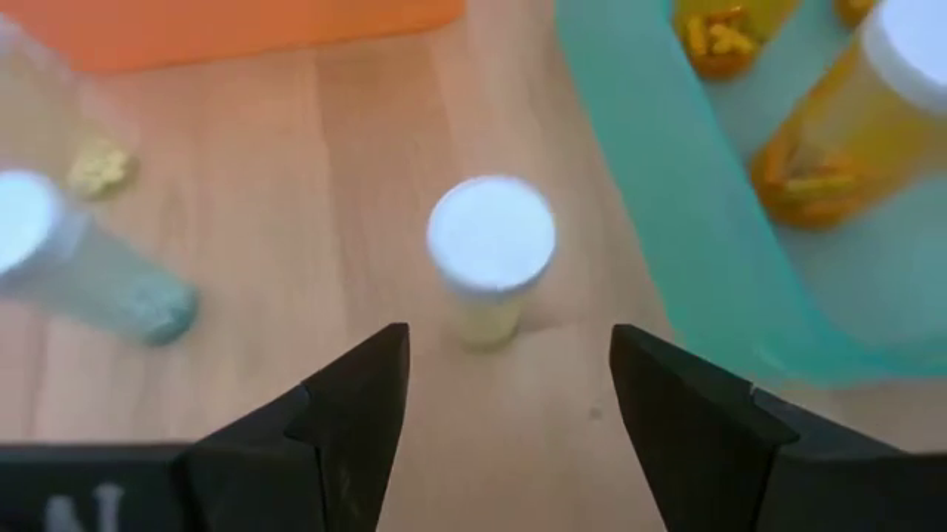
[request] Which way would a fan aimed from the bottle located at <855, 142> at the cap located at <491, 226> push the air, right or left as seen by the camera?
[reply] left
[request] Looking from the camera, where would a wedge on the bottle located at <855, 142> stop it from drifting sideways into the cap located at <491, 226>, left or right?
[reply] left
[request] Cropping away the upper part of the picture bit by bit, which of the cap located at <491, 226> or the bottle located at <855, 142> is the last to remain?
[reply] the cap
